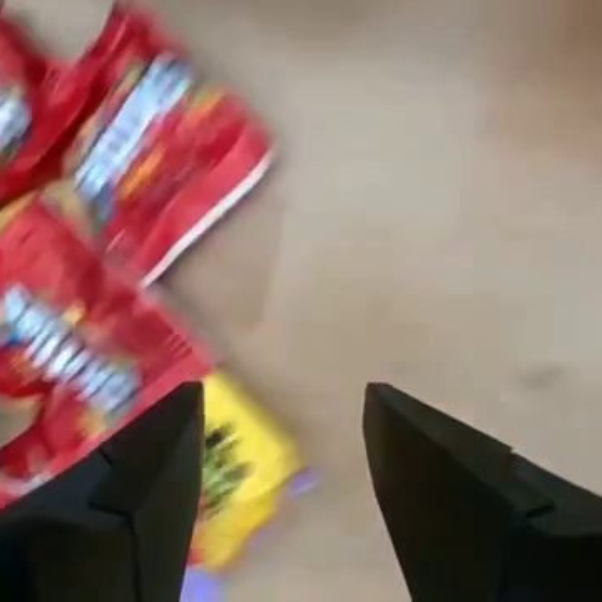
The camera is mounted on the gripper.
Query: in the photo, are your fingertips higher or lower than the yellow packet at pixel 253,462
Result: higher
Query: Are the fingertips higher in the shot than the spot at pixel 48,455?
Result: yes
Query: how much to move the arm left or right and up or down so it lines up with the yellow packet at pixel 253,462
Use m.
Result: left by 0.004, down by 0.055
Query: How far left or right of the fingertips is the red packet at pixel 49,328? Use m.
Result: left by 0.072
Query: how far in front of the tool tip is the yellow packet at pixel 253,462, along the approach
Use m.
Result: 0.053
